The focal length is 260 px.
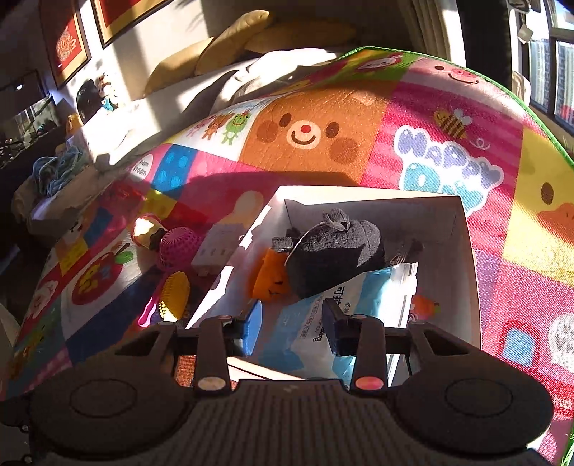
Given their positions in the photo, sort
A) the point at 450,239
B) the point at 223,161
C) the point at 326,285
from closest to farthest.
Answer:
the point at 326,285
the point at 450,239
the point at 223,161

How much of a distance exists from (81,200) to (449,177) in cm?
135.5

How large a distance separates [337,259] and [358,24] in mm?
912

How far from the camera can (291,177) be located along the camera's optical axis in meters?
0.36

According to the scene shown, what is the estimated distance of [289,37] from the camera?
74.1 cm

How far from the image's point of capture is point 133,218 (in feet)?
1.56

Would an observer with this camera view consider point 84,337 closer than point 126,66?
Yes

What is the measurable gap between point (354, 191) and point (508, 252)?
193 mm

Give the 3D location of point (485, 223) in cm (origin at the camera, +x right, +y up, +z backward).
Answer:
(22.6, 2.0, -25.1)

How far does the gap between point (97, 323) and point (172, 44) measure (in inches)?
57.55

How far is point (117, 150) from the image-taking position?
3.773ft

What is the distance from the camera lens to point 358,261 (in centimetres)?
20.4

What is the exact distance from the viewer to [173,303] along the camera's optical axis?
0.26 metres

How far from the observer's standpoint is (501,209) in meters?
0.24

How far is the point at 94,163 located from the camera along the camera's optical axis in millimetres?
1213

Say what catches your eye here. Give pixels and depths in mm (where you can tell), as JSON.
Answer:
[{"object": "white cardboard box", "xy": [470, 272], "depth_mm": 163}, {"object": "dark grey plush", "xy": [337, 251], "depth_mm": 208}, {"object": "blue-white wipes packet", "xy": [359, 298]}, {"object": "colourful cartoon mat", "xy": [448, 108], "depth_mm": 273}, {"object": "orange toy", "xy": [273, 280], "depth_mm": 237}]

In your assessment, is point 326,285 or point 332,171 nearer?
point 326,285

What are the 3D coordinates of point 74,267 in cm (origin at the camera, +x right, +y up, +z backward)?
(-47.9, -5.7, -44.5)
